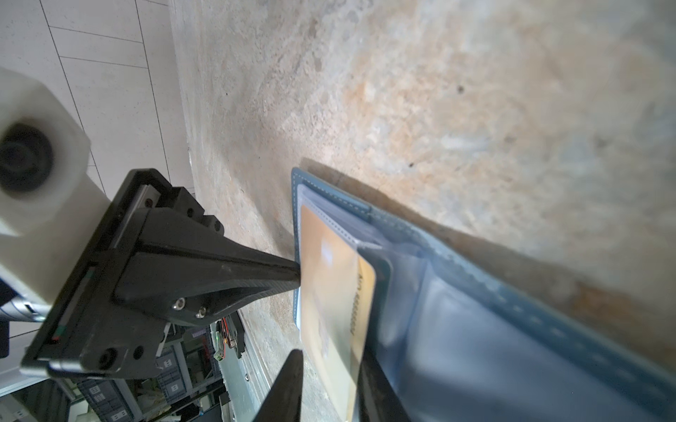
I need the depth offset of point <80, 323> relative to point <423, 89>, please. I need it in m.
0.030
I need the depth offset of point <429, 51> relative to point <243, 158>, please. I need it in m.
-0.145
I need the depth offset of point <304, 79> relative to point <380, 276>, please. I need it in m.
0.033
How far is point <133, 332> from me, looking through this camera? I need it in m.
0.114
